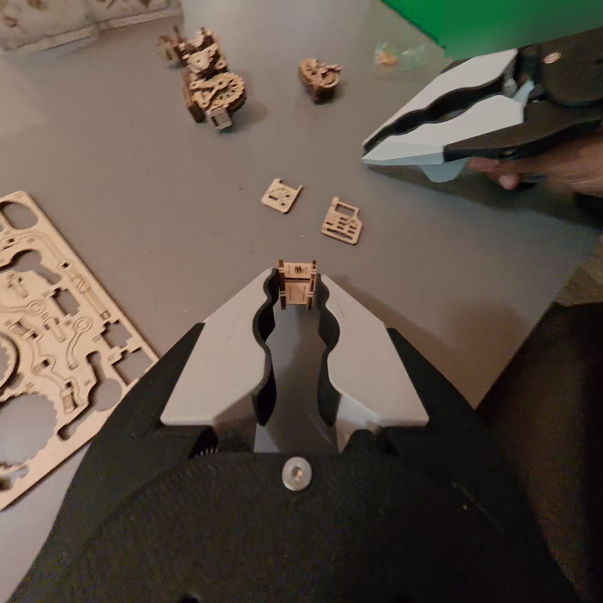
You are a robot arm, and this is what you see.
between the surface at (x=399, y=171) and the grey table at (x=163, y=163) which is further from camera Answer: surface at (x=399, y=171)
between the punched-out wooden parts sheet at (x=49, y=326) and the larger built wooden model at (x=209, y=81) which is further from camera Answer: larger built wooden model
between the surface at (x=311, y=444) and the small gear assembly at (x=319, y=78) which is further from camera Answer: small gear assembly at (x=319, y=78)
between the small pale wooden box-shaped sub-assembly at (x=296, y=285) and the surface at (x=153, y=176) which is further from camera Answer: surface at (x=153, y=176)
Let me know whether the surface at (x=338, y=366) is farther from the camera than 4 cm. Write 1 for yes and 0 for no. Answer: 1
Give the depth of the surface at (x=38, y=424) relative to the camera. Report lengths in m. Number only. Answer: 0.128
